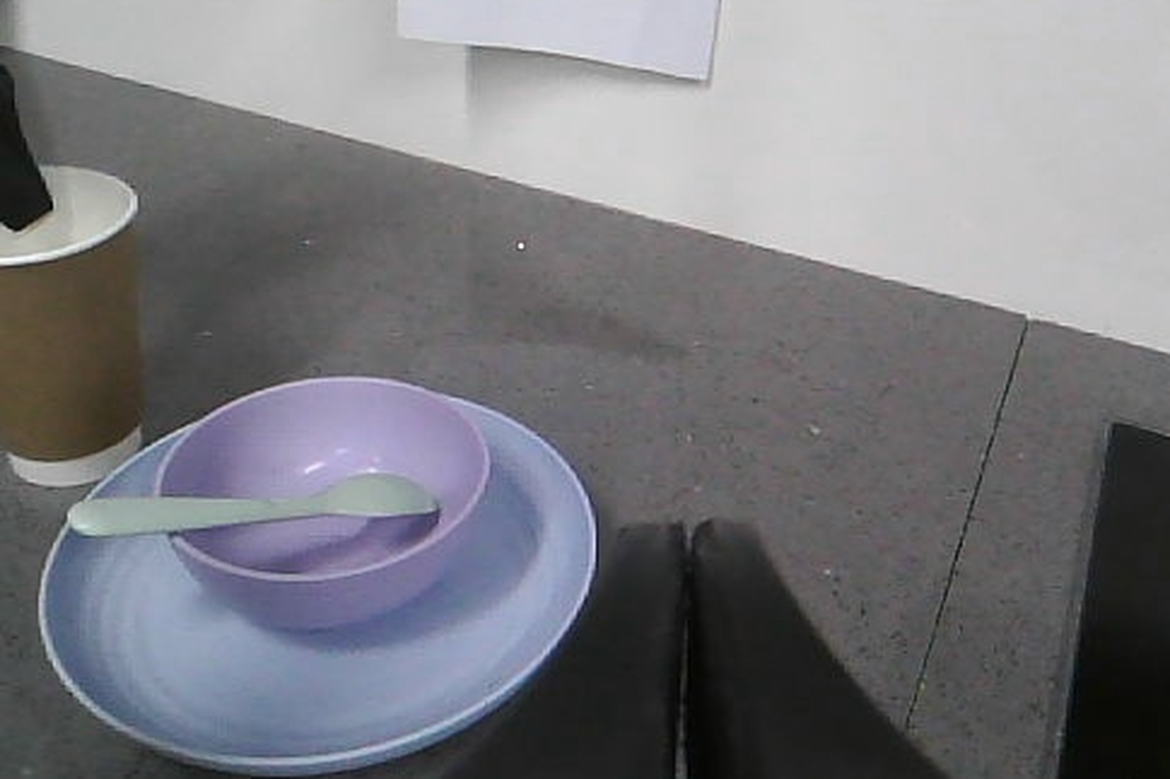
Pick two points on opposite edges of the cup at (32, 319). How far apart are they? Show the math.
True span ≈ 11.9 cm
Opposite edges: (30, 228), (37, 483)
Span in the image = sqrt((37 - 30)^2 + (483 - 228)^2) = 255 px
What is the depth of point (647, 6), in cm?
76.3
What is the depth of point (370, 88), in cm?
89.3
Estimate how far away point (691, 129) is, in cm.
80.8
